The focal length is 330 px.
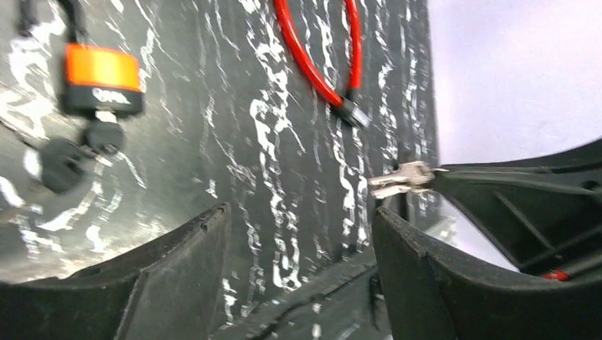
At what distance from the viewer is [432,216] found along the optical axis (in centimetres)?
72.1

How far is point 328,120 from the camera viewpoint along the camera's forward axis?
17.41 inches

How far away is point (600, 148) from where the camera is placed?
203 millimetres

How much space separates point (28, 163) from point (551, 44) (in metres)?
0.801

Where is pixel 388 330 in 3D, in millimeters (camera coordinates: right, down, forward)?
(145, 266, 542)

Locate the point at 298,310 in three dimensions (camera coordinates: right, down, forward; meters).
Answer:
(-0.003, 0.168, 0.394)

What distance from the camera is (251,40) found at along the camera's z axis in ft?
1.132

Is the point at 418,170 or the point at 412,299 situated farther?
the point at 418,170

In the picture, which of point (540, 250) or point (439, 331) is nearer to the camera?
point (439, 331)

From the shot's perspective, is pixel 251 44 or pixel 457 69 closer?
pixel 251 44

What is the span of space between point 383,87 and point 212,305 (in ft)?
1.658

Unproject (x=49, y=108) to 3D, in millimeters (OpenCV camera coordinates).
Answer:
(-164, -40, 215)

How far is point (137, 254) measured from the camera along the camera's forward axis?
9.0 centimetres

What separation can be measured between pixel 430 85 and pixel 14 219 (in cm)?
73.0

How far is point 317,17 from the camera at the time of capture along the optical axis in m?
0.429

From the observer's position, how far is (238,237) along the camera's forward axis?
1.072 feet

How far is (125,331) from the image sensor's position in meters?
0.064

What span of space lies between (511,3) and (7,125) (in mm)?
812

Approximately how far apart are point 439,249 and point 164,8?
0.935ft

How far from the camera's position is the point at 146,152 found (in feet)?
0.856

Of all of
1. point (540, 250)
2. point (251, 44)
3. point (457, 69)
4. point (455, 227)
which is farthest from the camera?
point (455, 227)

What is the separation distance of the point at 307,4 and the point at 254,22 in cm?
10.2

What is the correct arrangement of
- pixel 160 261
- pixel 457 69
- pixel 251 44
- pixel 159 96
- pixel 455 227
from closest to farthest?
pixel 160 261, pixel 159 96, pixel 251 44, pixel 457 69, pixel 455 227
